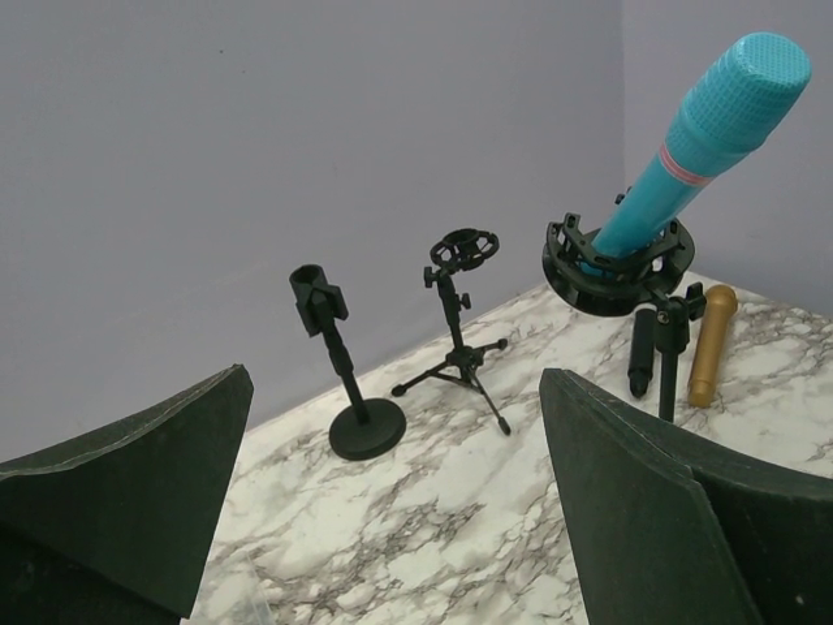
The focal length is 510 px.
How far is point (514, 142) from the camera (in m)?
0.818
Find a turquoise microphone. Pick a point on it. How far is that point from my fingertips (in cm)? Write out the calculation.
Where the fingertips would meet: pixel (398, 383), depth: about 14.9 cm
Turquoise microphone: pixel (715, 124), depth: about 24.5 cm
Ahead = object depth - fingertip depth = 24.5 - 14.9 = 9.6 cm
Right of the fingertips: about 15.0 cm
Down from the fingertips: about -11.3 cm
Total distance = sqrt(ahead^2 + right^2 + down^2) = sqrt(9.6^2 + 15.0^2 + (-11.3)^2) = 21.1 cm
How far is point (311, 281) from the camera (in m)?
0.623
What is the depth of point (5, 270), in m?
0.564
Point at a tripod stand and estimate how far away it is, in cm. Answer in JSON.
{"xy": [462, 354], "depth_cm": 70.6}
